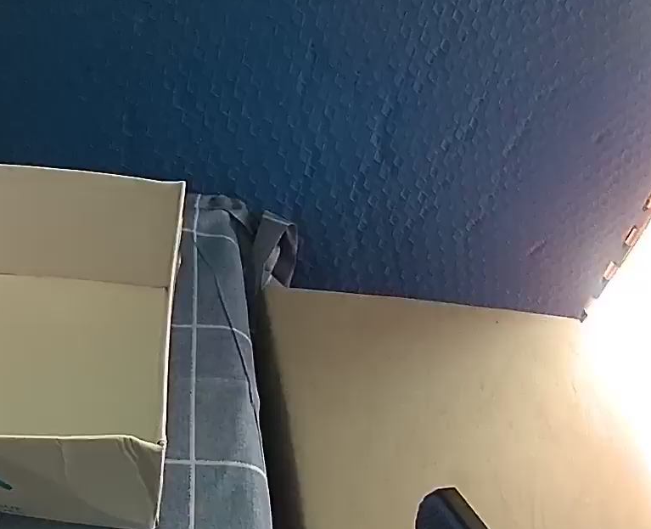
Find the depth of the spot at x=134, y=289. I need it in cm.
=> 41 cm
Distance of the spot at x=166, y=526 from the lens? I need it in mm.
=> 283 mm
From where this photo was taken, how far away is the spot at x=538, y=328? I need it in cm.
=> 64 cm
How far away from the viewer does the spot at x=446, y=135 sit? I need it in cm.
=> 62 cm
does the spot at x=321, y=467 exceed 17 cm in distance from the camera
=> Yes
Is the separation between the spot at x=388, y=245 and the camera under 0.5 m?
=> No
